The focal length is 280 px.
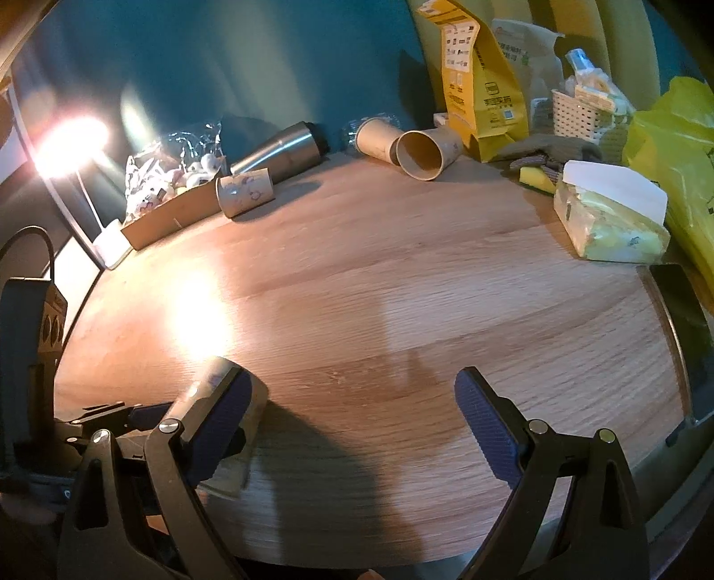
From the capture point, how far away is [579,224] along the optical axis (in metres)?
0.177

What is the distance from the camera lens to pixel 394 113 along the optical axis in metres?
0.449

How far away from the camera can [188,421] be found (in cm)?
7.3

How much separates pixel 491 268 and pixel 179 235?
21.11 inches

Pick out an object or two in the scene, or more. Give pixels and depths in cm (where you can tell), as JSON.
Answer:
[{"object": "cup", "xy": [253, 409]}, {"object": "white basket", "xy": [576, 115]}, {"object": "steel tumbler", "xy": [281, 151], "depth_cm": 41.4}, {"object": "tissue pack", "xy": [612, 223]}, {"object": "yellow plastic bag", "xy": [682, 155]}]

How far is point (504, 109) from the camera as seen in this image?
0.269 m

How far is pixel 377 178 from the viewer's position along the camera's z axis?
37.0cm

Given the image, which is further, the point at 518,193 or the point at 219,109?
the point at 219,109

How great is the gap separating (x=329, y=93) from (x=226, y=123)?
0.709 ft

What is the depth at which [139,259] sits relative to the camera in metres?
0.478

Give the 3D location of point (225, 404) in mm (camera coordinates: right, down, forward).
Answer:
(-46, 40, 88)

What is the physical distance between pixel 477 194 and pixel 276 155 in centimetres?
32.7

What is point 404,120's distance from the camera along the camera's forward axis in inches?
18.15

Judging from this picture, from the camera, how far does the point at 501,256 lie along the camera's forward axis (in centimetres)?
23.7

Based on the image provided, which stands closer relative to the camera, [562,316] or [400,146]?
[562,316]

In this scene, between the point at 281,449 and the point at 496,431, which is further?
the point at 281,449

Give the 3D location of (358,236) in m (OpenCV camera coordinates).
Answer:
(0.009, -0.067, 0.307)

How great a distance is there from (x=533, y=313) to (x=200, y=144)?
23.87 inches
